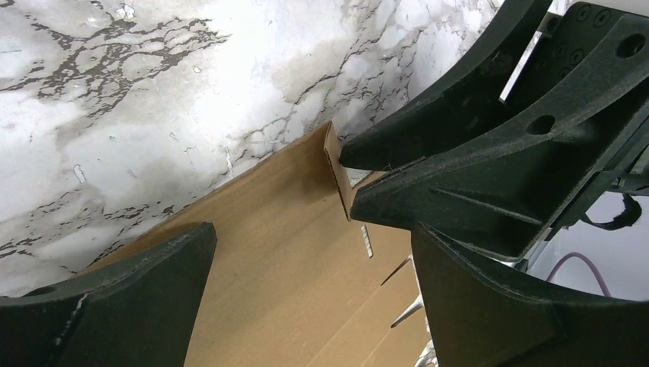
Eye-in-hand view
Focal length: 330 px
**Question:** Along the optical axis, what's the offset from the spot at pixel (115, 40) to the spot at pixel (495, 217) (m)? Digits only.
**Answer:** 0.037

**Question:** Judging from the image, how far is the spot at pixel (169, 121) from the spot at pixel (184, 217) (m)? Digits only.
**Answer:** 0.041

**Question:** What's the z-distance of the spot at pixel (313, 254) from the camera (m)? Digits only.
**Answer:** 0.203

**Question:** What depth does the camera see the spot at pixel (184, 217) at (m)? Digits only.
**Answer:** 0.144

**Question:** How far away from the viewer does the spot at pixel (169, 121) sit (m)? Digits only.
**Answer:** 0.133

**Question:** Depth reading at the spot at pixel (27, 289) (m)? Digits only.
**Answer:** 0.113

